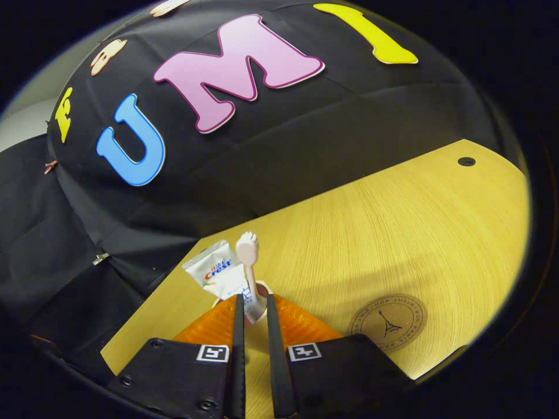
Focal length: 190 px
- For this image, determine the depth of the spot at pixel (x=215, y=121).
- Around 40.8 cm.
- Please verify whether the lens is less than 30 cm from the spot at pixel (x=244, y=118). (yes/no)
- No
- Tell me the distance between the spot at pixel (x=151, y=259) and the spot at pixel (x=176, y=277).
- About 27.9 cm.
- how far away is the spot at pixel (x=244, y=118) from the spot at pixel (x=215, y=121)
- Roughly 7.7 cm.
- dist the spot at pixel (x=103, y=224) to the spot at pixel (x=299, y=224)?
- That's roughly 94.2 cm.
